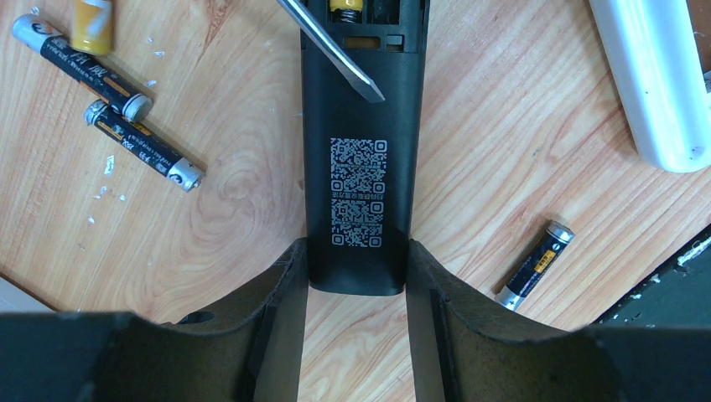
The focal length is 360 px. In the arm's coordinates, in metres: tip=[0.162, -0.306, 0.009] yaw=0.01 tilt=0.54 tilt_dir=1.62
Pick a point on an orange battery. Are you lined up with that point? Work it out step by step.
Orange battery: pixel (92, 24)
Spot straight below the gripper: (358, 244)
Gap right in the image ≈ -0.087 m
Gap up in the image ≈ 0.082 m
Image right, in the arm's axes = (cos(yaw), sin(yaw)) = (cos(0.01), sin(0.01)) = (1.000, 0.010)
Image up, in the arm's axes = (-sin(yaw), cos(yaw)) = (-0.010, 1.000)
Move = gap right * image right + gap up * image up = -0.087 * (1.000, 0.010) + 0.082 * (-0.010, 1.000) = (-0.088, 0.081) m
Target = tip + move = (0.162, -0.306) + (-0.088, 0.081) = (0.074, -0.225) m
Distance to move = sqrt((-0.088)^2 + 0.081^2) = 0.120 m
Lined up (within 0.02 m)? 0.120 >= 0.02, so no
